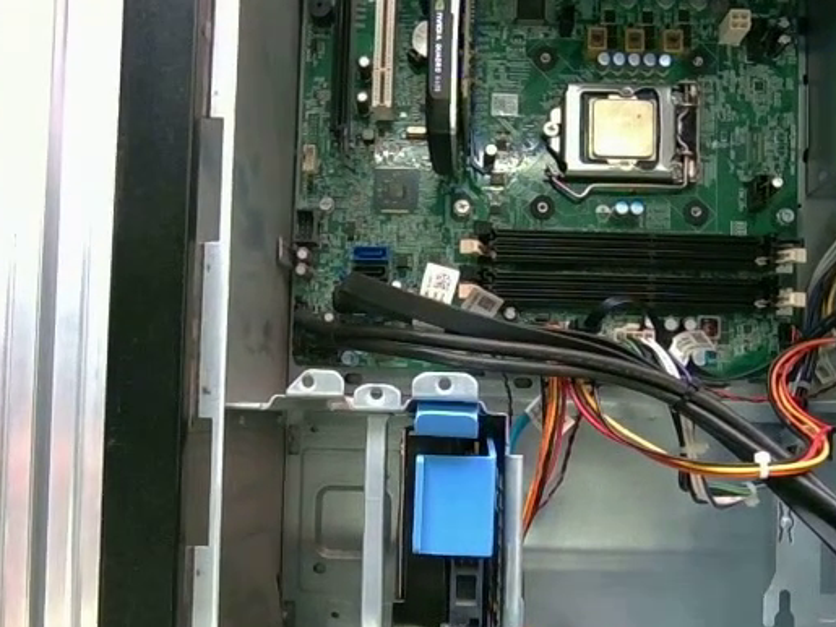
Roughly how long would you say the CPU socket is? 73 millimeters.
Give me the width of the CPU socket, please. 49 millimeters.
